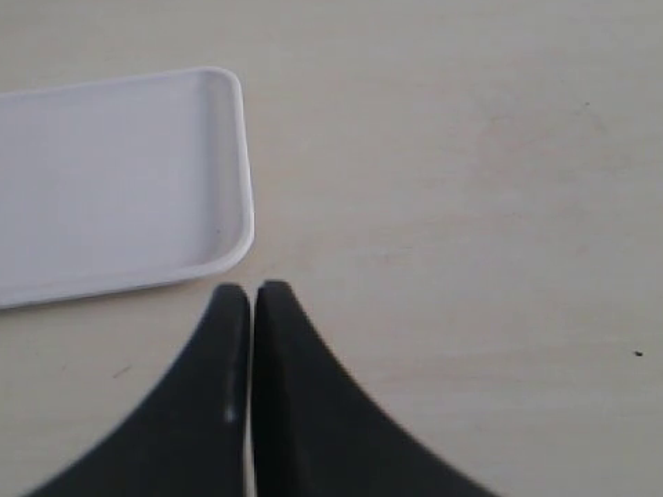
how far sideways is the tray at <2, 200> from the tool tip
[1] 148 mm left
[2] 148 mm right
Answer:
1
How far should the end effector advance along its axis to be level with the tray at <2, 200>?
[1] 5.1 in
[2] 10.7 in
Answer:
2
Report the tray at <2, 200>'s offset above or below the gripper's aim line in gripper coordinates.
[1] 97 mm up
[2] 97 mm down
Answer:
2
